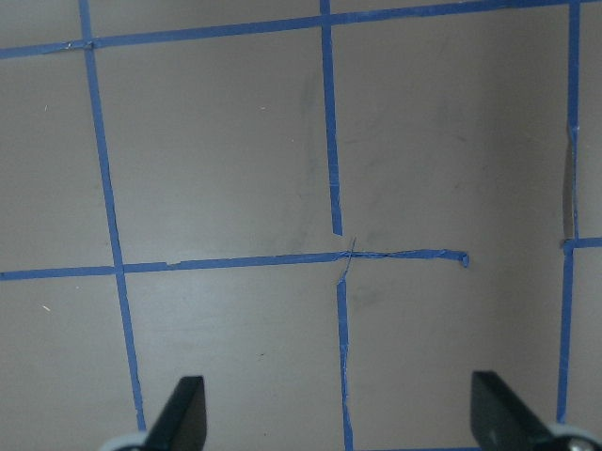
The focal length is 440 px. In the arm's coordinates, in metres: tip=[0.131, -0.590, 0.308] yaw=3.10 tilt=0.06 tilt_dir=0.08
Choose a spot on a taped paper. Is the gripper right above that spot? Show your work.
Taped paper: at (340, 254)
Where the gripper would land: (332, 248)
Gap right in the image ≈ 0.008 m
Gap up in the image ≈ -0.006 m
Image right, in the arm's axes = (cos(yaw), sin(yaw)) = (cos(3.10), sin(3.10)) = (-0.999, 0.042)
Image up, in the arm's axes = (-sin(yaw), cos(yaw)) = (-0.042, -0.999)
Move = gap right × image right + gap up × image up = 0.008 × (-0.999, 0.042) + (-0.006) × (-0.042, -0.999) = (-0.008, 0.006) m
Target = tip + move = (0.131, -0.590) + (-0.008, 0.006) = (0.123, -0.584) m
Distance to move = √((-0.008)² + 0.006²) = 0.010 m
Lined up (within 0.02 m)? 0.010 < 0.02, so yes
